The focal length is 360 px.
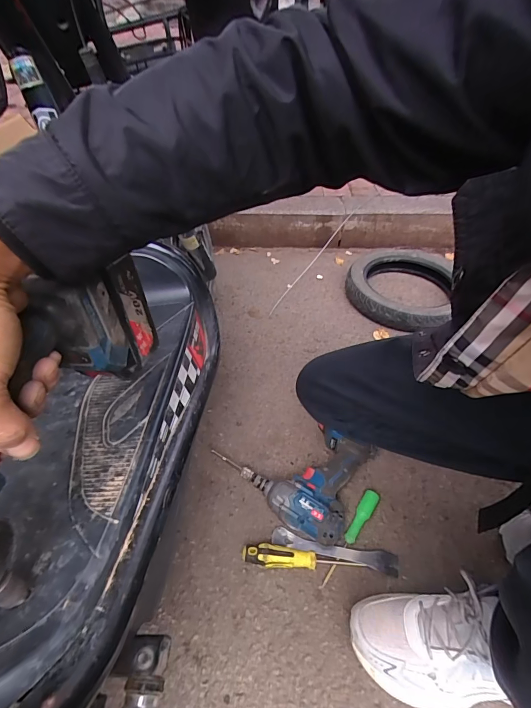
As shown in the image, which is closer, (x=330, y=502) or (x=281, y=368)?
(x=330, y=502)

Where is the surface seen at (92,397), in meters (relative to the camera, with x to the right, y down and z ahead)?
(-0.205, 0.051, 0.424)

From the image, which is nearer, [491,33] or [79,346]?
[491,33]

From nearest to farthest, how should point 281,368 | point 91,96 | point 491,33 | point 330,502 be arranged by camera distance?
point 491,33 → point 91,96 → point 330,502 → point 281,368

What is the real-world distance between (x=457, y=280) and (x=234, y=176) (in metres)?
0.152

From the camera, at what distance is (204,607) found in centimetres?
51.8

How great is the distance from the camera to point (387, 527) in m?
0.602

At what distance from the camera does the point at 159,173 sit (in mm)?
201

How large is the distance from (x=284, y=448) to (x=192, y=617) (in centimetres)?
30.9

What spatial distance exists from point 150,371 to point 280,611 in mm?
394

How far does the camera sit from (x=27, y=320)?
0.792ft

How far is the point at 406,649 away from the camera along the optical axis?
440 mm

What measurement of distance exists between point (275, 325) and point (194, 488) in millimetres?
495

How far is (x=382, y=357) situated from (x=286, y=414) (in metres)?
0.294

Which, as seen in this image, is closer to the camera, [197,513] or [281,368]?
[197,513]

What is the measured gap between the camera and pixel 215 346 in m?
0.575

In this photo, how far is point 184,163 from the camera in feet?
0.671

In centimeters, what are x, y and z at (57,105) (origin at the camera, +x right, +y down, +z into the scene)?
(-25.6, -30.6, 44.0)

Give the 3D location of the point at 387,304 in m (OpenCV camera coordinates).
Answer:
(0.326, -0.132, 0.958)

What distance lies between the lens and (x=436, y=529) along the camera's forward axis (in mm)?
601

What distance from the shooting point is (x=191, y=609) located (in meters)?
0.515

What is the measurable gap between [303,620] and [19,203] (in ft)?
1.936

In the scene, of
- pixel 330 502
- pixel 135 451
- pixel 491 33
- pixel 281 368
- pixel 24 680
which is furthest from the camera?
pixel 281 368
